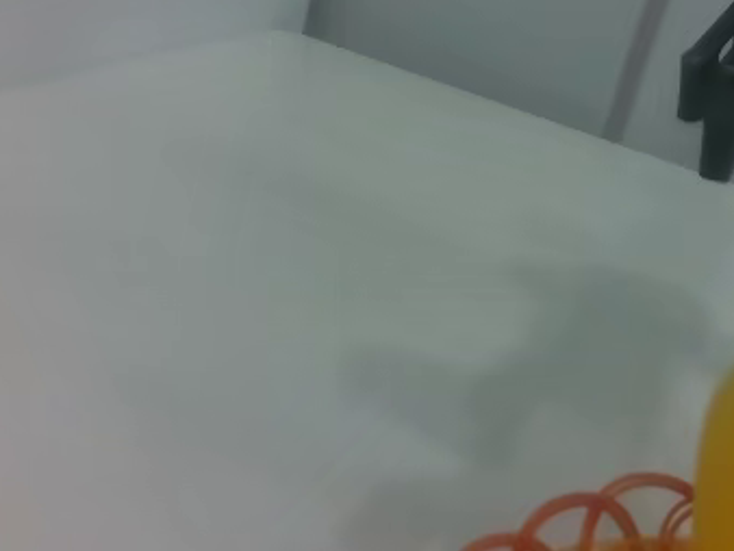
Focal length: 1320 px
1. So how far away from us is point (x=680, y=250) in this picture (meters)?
Approx. 0.674 m.
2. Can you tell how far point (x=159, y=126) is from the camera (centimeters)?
Approx. 66.1 cm.
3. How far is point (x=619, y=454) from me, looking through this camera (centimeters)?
Approx. 46.7 cm.
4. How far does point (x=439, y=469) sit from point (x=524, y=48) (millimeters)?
Approx. 481 mm.
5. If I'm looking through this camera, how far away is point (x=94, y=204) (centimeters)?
Approx. 55.4 cm.
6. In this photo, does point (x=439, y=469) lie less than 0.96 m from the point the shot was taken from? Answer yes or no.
Yes.
